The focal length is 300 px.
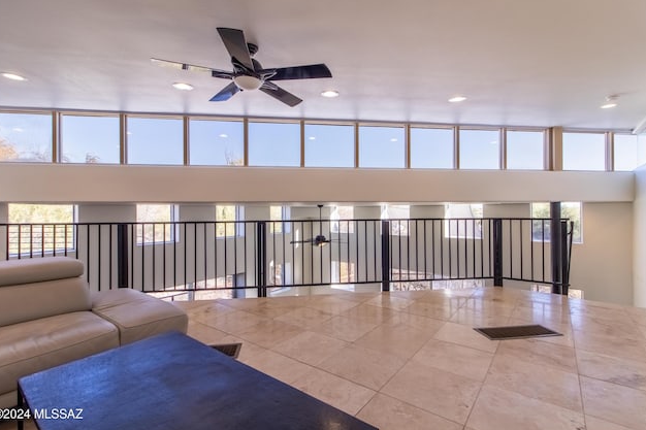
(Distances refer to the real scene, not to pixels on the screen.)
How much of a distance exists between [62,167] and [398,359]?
5.35 metres

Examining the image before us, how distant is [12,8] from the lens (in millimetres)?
2372

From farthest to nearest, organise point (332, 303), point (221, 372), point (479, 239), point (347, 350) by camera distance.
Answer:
point (479, 239), point (332, 303), point (347, 350), point (221, 372)

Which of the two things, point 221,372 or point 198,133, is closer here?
point 221,372

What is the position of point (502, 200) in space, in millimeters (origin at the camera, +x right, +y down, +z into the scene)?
(3359, -270, 5612)

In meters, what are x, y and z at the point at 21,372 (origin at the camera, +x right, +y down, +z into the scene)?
(-1.55, 0.81, 1.54)

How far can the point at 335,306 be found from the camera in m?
3.42

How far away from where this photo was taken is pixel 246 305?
351cm

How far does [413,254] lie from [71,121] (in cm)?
823

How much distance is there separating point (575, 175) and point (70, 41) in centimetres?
791

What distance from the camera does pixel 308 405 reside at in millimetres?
1073

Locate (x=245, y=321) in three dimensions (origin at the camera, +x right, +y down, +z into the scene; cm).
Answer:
(-78, 107, 301)

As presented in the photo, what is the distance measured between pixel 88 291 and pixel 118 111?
375 centimetres

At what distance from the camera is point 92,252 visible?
233 inches

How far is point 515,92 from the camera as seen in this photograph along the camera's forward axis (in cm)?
415

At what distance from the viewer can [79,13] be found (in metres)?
2.45

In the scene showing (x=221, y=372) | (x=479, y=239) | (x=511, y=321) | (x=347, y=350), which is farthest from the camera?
(x=479, y=239)

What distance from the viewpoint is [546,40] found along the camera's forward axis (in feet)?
9.37

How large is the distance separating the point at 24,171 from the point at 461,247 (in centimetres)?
901

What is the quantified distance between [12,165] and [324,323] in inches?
201

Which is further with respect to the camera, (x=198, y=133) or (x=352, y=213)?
(x=352, y=213)

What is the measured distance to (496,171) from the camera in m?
5.56

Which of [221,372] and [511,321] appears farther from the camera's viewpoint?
[511,321]
